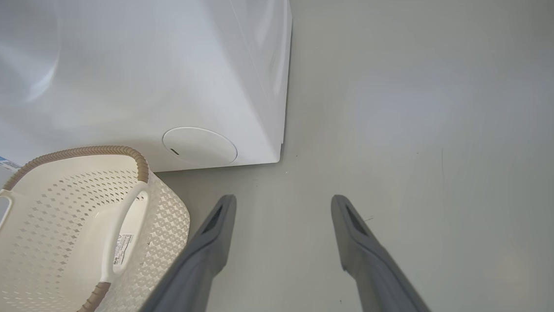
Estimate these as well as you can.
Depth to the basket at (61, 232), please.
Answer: Its depth is about 404 millimeters.
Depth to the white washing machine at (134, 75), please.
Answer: Its depth is about 234 millimeters.
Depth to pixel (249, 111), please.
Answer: Its depth is about 275 millimeters.
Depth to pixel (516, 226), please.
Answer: Its depth is about 274 millimeters.
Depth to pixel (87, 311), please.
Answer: Its depth is about 203 millimeters.
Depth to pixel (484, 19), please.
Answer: Its depth is about 476 millimeters.
